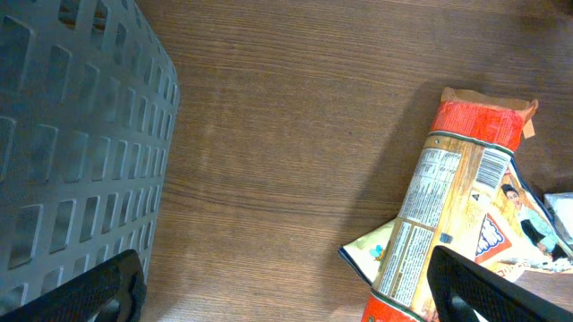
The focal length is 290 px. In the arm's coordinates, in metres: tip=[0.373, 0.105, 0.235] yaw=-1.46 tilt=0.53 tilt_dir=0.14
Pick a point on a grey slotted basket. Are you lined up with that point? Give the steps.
Grey slotted basket: pixel (90, 85)
Where the gripper would land: (289, 205)
Offset right in the picture ≈ -0.122 m
Offset up in the picture ≈ 0.084 m
Picture right, in the arm's axes = (cos(yaw), sin(yaw)) = (cos(-1.46), sin(-1.46)) = (0.111, -0.994)
Picture up, in the arm's axes = (-sin(yaw), cos(yaw)) = (0.994, 0.111)
Move = offset right × picture right + offset up × picture up = -0.122 × (0.111, -0.994) + 0.084 × (0.994, 0.111) = (0.070, 0.131) m
Goal = tip + move = (0.373, 0.105) + (0.070, 0.131) = (0.443, 0.236) m
Distance to move = √(0.070² + 0.131²) = 0.149 m
Lined up (within 0.02 m)? 0.149 ≥ 0.02, so no
